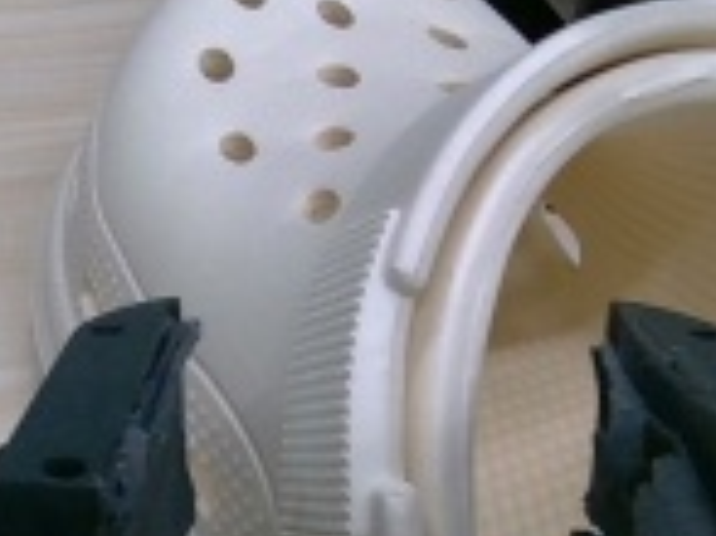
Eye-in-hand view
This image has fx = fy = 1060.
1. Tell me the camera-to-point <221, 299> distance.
0.168 m
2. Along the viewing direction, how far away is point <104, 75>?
0.290 m
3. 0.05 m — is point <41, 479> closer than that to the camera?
no
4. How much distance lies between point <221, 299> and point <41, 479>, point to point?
0.097 m
